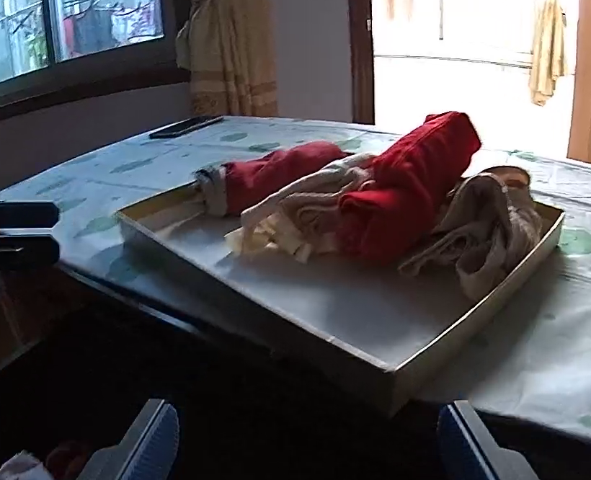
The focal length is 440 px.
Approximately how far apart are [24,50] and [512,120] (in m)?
2.700

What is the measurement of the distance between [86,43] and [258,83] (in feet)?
2.527

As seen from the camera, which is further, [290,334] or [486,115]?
[486,115]

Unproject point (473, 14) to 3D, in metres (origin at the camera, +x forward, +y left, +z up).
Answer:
(2.337, -1.078, 1.429)

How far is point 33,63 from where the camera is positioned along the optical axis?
1.507 m

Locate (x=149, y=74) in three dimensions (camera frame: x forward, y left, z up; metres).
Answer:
(1.325, 0.472, 0.548)

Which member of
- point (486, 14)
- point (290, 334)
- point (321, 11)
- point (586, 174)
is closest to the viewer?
point (290, 334)

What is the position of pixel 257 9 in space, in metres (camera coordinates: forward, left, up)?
(1.191, 0.113, 0.688)

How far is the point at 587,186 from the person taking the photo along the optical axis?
17.68 inches

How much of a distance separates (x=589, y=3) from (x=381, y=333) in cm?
150.7

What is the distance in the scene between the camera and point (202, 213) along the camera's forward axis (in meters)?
0.398

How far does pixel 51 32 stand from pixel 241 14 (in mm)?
848

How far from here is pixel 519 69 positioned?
240.4 cm

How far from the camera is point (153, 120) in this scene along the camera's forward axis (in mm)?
1389

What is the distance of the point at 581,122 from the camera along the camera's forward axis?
1260mm

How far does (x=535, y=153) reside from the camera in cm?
57.0

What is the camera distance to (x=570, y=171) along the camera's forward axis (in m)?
0.498

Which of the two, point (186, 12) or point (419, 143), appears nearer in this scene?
point (419, 143)

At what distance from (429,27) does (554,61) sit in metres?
0.821

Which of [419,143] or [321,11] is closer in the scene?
[419,143]

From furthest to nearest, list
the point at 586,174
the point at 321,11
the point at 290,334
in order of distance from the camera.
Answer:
1. the point at 321,11
2. the point at 586,174
3. the point at 290,334

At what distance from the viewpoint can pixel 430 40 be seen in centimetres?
245.1

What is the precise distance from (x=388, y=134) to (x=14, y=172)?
1.616 metres
